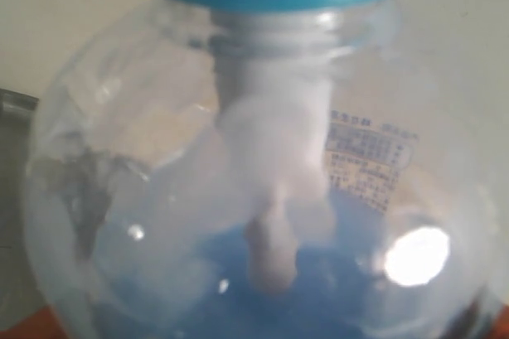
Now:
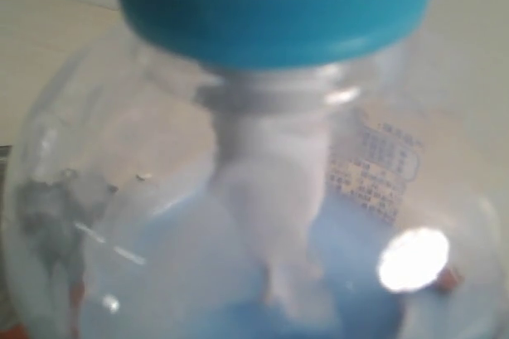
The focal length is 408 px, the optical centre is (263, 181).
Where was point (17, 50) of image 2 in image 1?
out of view
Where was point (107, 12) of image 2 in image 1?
out of view
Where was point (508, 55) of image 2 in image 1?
out of view
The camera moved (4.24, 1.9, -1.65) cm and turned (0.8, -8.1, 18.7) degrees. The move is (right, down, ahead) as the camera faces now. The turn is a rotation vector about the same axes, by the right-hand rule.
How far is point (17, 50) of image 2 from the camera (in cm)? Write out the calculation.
Match in image 1: out of view, so can't triangulate
Depth by eye ≈ 43.9 cm
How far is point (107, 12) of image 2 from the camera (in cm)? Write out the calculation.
Match in image 1: out of view, so can't triangulate
Depth by eye ≈ 49.8 cm
